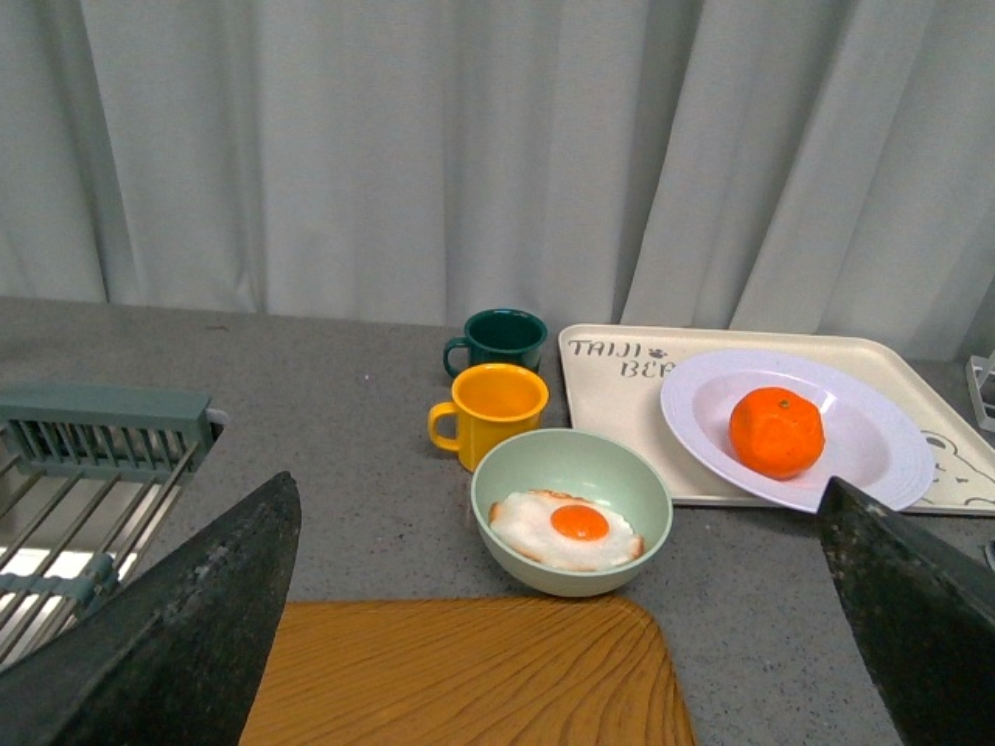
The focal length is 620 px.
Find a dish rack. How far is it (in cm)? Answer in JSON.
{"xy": [80, 481], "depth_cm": 57.9}
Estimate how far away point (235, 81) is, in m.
0.596
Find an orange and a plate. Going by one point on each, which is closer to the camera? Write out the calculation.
Orange: at (776, 431), depth ≈ 49.2 cm
Plate: at (871, 453), depth ≈ 55.0 cm
Comparison: 49.2 < 55.0
Answer: orange
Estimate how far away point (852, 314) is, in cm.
69.7
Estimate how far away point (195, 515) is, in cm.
46.6
